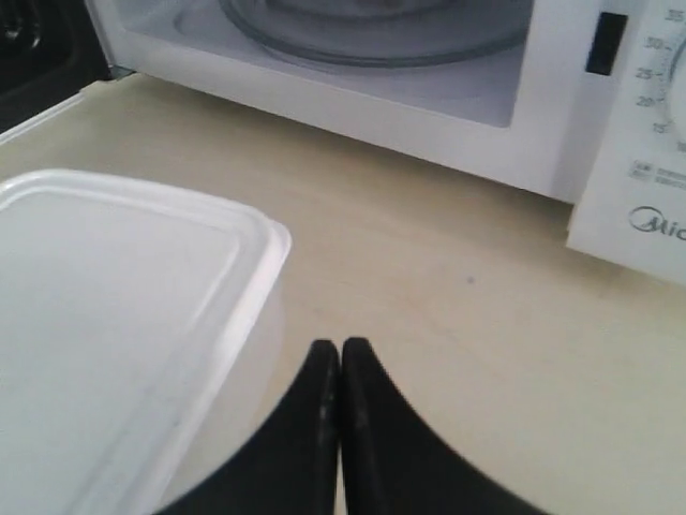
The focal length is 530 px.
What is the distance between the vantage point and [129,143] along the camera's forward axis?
36.2cm

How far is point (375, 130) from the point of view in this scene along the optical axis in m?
0.308

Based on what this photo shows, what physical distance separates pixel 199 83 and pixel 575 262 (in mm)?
260

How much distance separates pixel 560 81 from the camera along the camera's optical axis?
0.235 meters

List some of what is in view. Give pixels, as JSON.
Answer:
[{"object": "container", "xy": [108, 323]}]

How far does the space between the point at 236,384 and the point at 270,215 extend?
110mm

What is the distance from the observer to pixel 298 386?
0.093 meters

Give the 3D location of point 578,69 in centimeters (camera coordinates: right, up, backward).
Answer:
(10.1, 7.1, -22.7)

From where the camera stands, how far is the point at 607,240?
23.3cm

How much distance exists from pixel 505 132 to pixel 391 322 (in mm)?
111

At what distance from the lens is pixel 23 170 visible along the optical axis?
0.341 m

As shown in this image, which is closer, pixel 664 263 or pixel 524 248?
pixel 664 263

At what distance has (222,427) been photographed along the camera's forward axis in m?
0.209

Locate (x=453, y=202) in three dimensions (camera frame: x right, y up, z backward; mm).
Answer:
(65, 20, -307)

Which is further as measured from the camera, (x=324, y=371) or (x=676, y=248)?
(x=676, y=248)

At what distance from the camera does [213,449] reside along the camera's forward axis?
203mm

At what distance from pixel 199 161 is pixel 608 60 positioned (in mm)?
240

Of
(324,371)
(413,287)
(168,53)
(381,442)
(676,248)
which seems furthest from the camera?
(168,53)
